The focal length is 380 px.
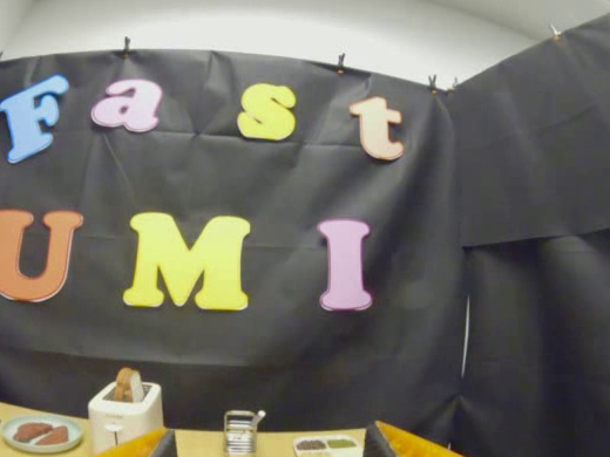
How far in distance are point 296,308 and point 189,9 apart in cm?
155.1

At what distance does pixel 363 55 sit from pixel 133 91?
94.8cm

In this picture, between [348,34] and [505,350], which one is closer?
[505,350]

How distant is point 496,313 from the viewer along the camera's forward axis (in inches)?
40.73

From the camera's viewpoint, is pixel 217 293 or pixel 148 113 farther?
pixel 148 113

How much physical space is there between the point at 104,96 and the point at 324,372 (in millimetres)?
1327

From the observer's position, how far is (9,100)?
1.144 m

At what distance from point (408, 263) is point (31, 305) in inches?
46.97

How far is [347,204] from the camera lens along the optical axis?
1224 mm

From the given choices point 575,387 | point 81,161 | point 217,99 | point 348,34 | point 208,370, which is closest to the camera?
point 575,387

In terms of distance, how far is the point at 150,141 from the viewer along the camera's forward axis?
3.889 feet

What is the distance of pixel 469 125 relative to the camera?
1309 mm

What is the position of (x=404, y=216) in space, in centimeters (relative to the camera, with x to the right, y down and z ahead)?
(32.5, -5.3, 123.9)

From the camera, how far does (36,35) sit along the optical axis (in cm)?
130.1

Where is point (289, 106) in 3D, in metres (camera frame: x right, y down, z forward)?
(-0.047, -0.509, 1.326)

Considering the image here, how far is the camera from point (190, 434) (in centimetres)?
79.0

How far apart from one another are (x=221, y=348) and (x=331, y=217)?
56.1cm

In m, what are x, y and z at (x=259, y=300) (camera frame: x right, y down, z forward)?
(-0.126, 0.232, 1.062)

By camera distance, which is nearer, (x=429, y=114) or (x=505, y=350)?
(x=505, y=350)

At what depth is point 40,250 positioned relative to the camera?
3.272 feet

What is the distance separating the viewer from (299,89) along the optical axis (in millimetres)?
1361

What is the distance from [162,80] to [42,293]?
0.958 m

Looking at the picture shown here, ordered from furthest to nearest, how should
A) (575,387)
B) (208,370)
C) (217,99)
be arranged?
(217,99) → (208,370) → (575,387)
